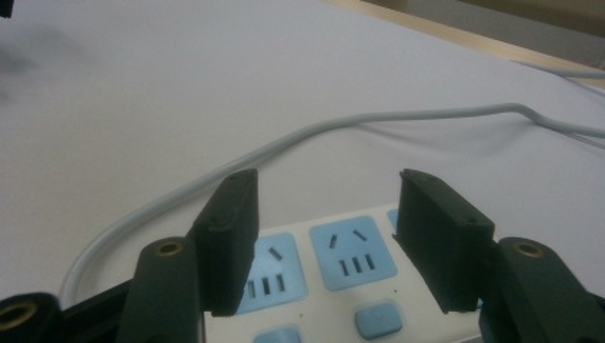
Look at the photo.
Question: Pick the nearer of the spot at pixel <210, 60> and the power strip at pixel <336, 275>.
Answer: The power strip at pixel <336, 275>

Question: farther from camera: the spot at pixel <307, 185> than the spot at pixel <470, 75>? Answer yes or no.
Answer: No

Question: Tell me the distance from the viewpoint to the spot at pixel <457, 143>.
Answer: 9.6 inches

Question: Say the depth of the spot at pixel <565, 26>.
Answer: 48.3 inches

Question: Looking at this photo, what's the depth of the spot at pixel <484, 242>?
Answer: 2.7 inches

